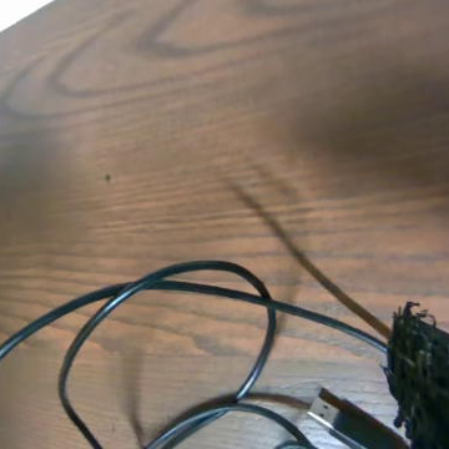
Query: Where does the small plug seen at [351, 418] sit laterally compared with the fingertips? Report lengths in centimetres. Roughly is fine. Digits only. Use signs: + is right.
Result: 9
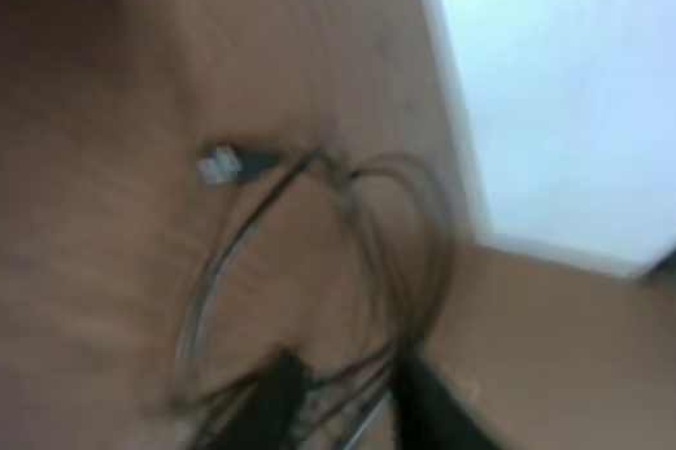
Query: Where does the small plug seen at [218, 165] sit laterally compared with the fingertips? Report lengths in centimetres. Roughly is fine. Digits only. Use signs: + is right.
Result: -6
